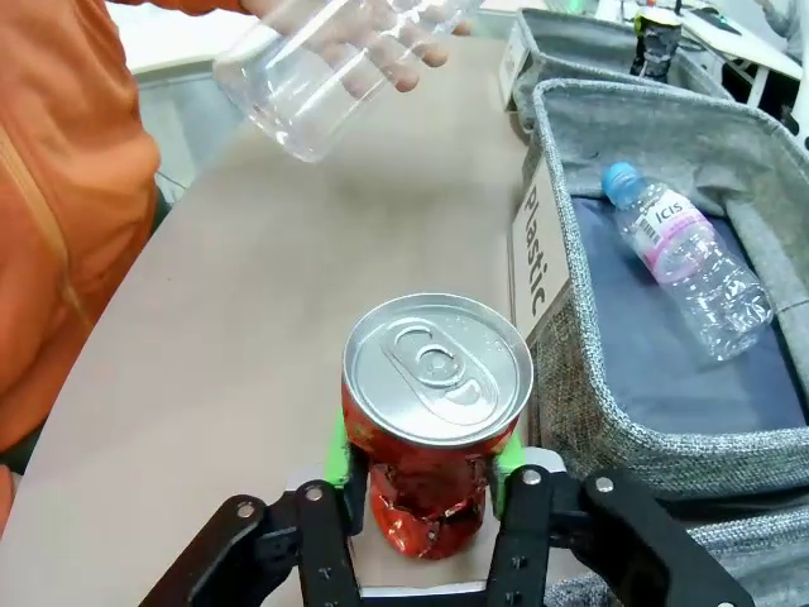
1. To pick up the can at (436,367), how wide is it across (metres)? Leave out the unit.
0.043
